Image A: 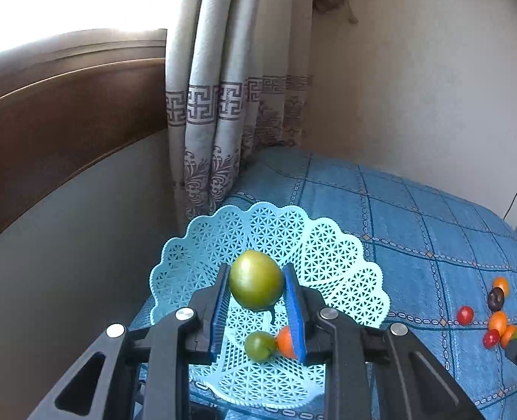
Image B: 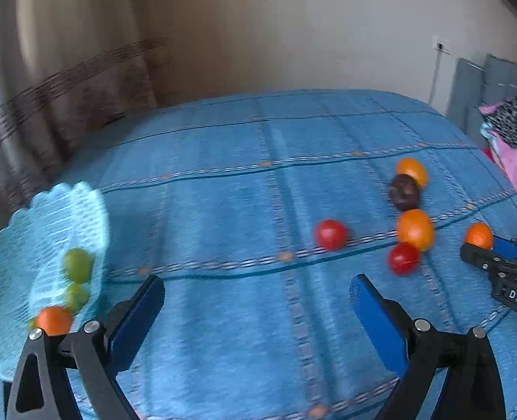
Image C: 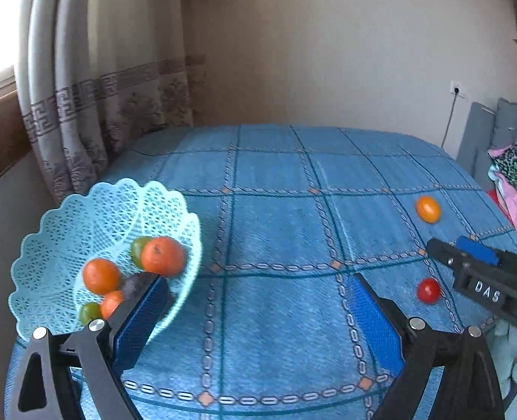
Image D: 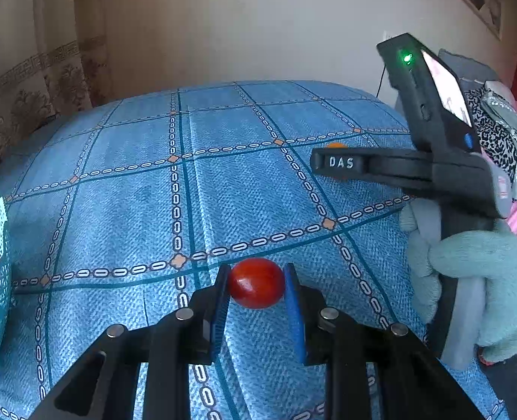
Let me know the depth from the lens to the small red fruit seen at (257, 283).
107 millimetres.

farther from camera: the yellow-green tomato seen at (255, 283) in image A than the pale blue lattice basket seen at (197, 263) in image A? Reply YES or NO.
NO

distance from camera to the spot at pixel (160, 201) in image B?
It's about 244 millimetres away.

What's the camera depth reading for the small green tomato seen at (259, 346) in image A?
Around 168 millimetres.

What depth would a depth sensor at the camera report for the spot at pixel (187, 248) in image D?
About 168 millimetres.

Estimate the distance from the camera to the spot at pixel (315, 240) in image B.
Looks like 203 millimetres.

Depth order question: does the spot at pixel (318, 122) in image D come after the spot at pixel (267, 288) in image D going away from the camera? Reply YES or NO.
YES

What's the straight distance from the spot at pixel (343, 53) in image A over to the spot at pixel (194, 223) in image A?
approx 1092 millimetres

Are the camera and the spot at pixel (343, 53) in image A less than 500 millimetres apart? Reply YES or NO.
NO

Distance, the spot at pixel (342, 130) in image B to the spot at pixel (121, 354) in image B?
It comes to 368 millimetres.

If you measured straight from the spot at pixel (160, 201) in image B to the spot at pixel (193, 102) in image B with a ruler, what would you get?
It's about 316 millimetres.

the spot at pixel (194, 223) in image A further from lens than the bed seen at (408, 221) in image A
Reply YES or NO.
NO

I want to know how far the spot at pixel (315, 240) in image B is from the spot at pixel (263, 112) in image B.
Close to 277 millimetres.

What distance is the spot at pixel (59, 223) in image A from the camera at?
185 millimetres, roughly.

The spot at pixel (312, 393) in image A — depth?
Depth: 122 millimetres.

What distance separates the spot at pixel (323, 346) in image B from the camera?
I'd estimate 140 millimetres.

